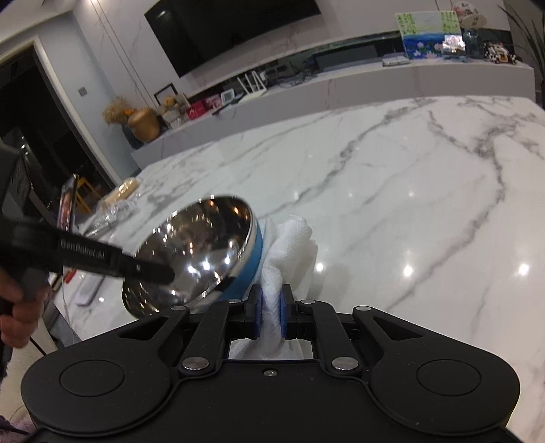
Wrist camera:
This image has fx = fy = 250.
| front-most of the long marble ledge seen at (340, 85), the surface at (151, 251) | the surface at (151, 251) |
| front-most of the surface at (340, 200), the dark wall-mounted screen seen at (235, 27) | the surface at (340, 200) |
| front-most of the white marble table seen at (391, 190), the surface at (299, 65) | the white marble table seen at (391, 190) |
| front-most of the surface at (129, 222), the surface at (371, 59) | the surface at (129, 222) |
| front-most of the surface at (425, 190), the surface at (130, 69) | the surface at (425, 190) |
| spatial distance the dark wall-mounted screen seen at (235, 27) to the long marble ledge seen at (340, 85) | 80.1 cm |
